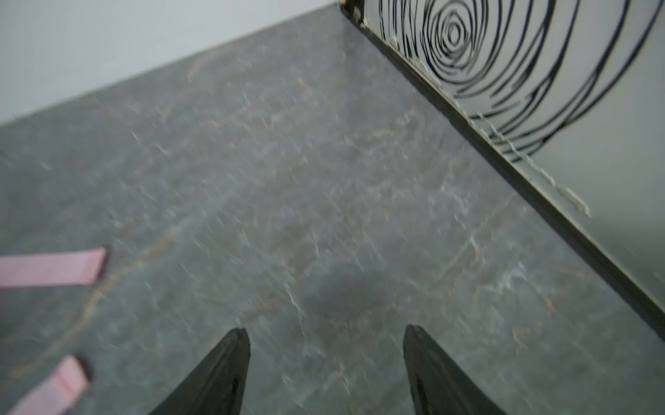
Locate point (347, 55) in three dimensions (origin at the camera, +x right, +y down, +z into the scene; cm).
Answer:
(2.8, -17.8, 29.2)

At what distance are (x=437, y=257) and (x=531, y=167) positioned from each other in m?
0.154

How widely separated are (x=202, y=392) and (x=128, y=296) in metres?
0.169

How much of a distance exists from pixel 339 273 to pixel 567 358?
0.140 metres

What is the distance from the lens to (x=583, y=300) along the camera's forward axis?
0.481 feet

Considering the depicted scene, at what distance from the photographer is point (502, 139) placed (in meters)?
0.247

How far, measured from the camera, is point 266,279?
17.4 centimetres

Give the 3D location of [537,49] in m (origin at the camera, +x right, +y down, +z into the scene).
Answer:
(0.175, -0.120, 0.191)

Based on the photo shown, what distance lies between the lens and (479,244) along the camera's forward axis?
0.169m

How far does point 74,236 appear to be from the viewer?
0.695 feet

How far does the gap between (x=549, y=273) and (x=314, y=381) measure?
16.8 cm

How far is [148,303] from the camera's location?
0.176m

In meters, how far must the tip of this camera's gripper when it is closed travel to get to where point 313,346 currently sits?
0.067

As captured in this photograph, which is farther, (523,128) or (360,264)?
(523,128)

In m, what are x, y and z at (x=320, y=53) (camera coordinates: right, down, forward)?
(-0.005, -0.184, 0.299)

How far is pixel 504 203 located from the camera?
0.593 feet

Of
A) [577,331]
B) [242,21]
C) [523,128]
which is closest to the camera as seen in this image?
[577,331]

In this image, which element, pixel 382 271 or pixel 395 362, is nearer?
pixel 395 362

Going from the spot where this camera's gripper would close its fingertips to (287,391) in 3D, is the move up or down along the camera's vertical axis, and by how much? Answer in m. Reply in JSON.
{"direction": "down", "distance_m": 0.056}

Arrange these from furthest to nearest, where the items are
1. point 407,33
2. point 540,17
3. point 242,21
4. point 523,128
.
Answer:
point 242,21, point 407,33, point 523,128, point 540,17

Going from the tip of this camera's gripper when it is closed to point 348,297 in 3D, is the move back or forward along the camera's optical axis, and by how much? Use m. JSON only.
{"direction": "forward", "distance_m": 0.068}

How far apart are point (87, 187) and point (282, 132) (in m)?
0.207

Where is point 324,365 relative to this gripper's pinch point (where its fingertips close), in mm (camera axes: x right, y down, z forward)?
(1, 43, 51)

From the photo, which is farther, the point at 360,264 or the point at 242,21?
the point at 242,21

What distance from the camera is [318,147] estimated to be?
227mm

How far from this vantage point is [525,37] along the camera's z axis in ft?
0.638

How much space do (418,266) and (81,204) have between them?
31.5cm
